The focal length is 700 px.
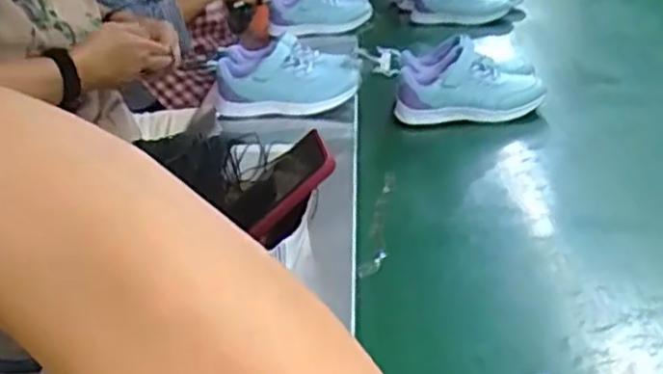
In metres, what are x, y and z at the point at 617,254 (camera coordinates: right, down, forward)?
(0.266, 0.063, 0.655)

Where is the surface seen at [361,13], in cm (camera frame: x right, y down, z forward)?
(5.8, -33.1, 134.7)

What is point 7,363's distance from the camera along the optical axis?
1.075 metres

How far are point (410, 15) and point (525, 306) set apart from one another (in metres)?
0.978

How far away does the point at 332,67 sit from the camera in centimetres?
100.7

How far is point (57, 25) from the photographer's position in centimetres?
91.9

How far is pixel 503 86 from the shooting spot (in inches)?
38.32

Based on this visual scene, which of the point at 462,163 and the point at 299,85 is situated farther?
the point at 299,85

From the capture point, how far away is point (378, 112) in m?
0.974

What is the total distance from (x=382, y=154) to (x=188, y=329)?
29.53 inches

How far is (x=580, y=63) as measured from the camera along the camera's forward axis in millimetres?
1185

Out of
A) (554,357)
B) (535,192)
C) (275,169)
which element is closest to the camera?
(554,357)

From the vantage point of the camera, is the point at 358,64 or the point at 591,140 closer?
the point at 591,140

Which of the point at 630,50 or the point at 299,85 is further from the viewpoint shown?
the point at 630,50

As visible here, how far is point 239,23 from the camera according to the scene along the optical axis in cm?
143.4

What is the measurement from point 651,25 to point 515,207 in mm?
767

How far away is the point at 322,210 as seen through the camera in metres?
0.701

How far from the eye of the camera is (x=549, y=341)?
0.564m

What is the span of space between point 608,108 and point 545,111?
9.5cm

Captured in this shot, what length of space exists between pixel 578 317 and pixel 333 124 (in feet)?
1.667

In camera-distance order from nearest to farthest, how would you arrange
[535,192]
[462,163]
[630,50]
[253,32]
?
[535,192], [462,163], [630,50], [253,32]

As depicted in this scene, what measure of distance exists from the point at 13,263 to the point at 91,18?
0.911m

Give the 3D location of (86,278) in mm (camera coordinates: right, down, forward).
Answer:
(-67, 25, 192)
